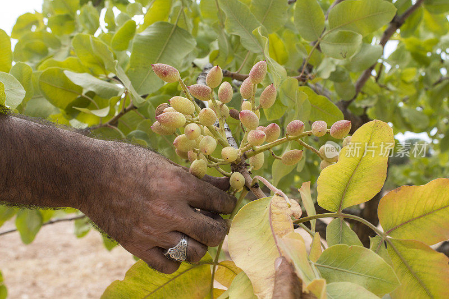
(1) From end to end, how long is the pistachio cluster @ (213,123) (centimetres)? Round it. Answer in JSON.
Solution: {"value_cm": 13}
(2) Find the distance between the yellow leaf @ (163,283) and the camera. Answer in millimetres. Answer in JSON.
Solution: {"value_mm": 389}
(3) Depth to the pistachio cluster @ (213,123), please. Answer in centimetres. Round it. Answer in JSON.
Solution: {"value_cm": 36}
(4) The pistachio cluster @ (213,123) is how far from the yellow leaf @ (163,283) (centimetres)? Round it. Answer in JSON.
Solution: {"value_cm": 12}
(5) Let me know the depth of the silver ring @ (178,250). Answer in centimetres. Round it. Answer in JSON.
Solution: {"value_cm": 37}
